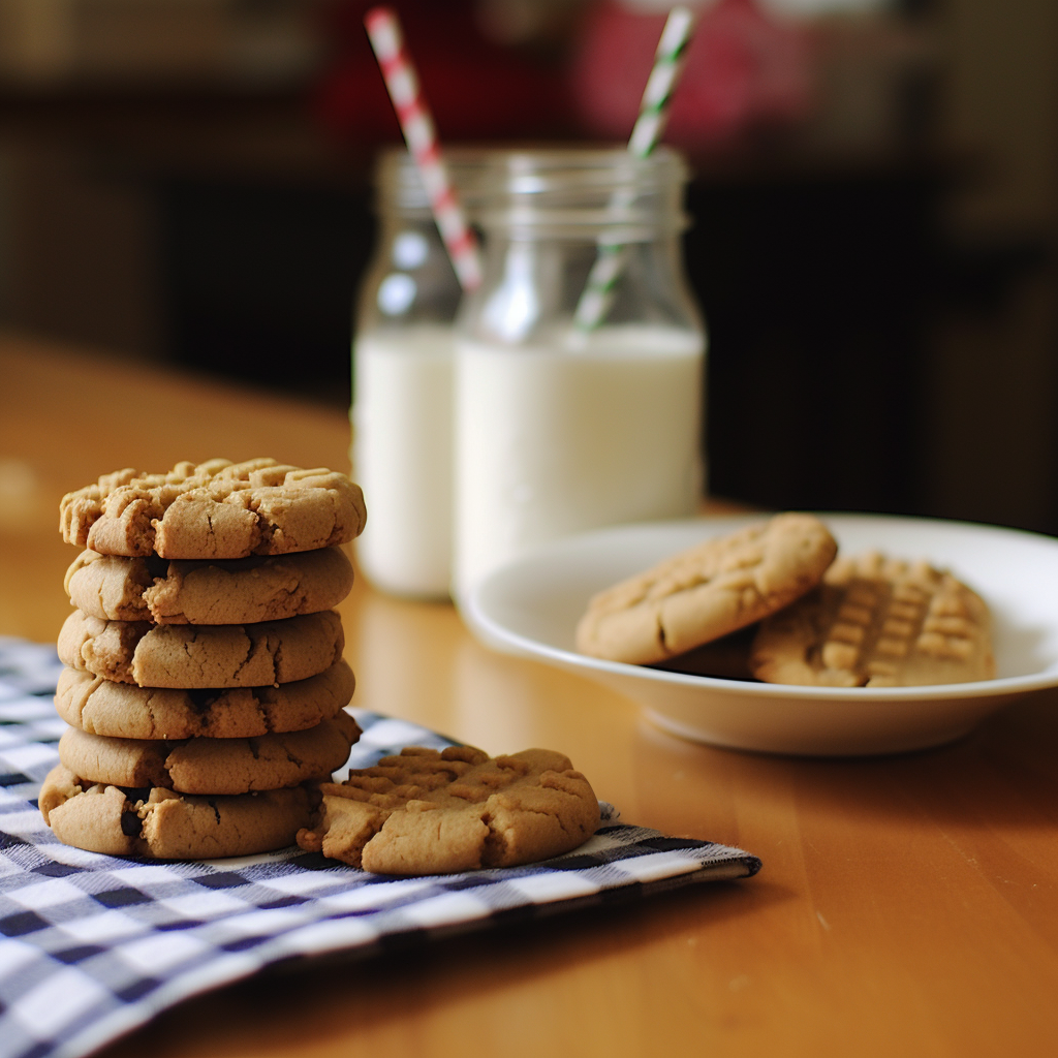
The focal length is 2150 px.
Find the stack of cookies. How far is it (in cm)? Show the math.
Position in the image: (203, 659)
Opposite edges: (161, 856), (244, 463)
Apparent size = sqrt((244 - 161)**2 + (856 - 463)**2) = 402 px
True size ~ 9.0 cm
Distance = focal length * true size / apparent size = 2150 * 9.0 / 402 = 48.1 cm
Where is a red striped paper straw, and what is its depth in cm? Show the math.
Position in the image: (424, 143)
Opposite edges: (375, 7), (474, 287)
Apparent size = sqrt((474 - 375)**2 + (287 - 7)**2) = 297 px
True size ~ 9.7 cm
Distance = focal length * true size / apparent size = 2150 * 9.7 / 297 = 70.2 cm
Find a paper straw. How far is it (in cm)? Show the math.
Position in the image: (636, 147)
Opposite edges: (586, 328), (685, 7)
Apparent size = sqrt((685 - 586)**2 + (328 - 7)**2) = 336 px
True size ~ 10.4 cm
Distance = focal length * true size / apparent size = 2150 * 10.4 / 336 = 66.5 cm
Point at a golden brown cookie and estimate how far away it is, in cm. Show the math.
Position in the image: (214, 510)
Opposite edges: (59, 517), (362, 505)
Apparent size = sqrt((362 - 59)**2 + (517 - 505)**2) = 303 px
True size ~ 6.7 cm
Distance = focal length * true size / apparent size = 2150 * 6.7 / 303 = 47.5 cm
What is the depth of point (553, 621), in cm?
59.9
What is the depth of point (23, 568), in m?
0.741
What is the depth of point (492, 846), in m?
0.470
